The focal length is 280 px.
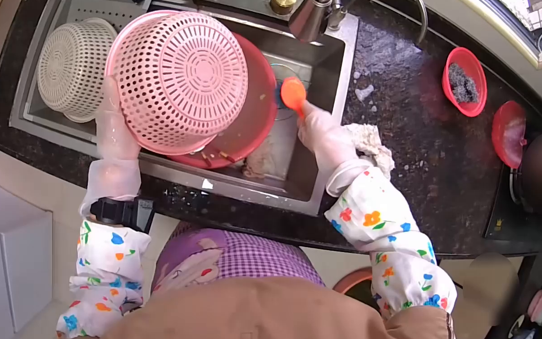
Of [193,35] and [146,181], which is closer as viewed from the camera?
[193,35]

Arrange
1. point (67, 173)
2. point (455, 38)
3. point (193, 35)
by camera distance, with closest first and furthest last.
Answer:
point (193, 35) → point (67, 173) → point (455, 38)

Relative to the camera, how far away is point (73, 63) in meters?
0.391

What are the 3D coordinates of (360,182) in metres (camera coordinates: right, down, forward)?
(0.129, 0.021, 0.386)

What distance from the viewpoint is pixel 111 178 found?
34.1 cm

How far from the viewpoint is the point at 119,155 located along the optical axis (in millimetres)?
345

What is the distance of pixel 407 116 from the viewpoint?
0.574 metres

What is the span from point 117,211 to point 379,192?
1.232 feet

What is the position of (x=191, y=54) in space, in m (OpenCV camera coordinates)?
(-0.108, -0.155, 0.341)

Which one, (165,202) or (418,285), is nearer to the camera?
(418,285)

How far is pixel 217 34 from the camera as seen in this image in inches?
14.43

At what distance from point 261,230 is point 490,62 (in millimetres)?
790

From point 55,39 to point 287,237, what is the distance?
0.644m

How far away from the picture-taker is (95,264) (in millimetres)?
307

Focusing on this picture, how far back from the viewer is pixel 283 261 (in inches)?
16.21

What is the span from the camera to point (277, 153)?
0.741 meters

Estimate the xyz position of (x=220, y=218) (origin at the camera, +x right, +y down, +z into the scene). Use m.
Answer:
(-0.098, 0.098, 0.536)

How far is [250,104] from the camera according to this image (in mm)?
608

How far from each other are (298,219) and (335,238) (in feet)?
0.323

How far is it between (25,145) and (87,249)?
1.218 ft

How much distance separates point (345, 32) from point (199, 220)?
1.643ft

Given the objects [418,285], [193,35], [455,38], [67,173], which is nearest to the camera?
[418,285]
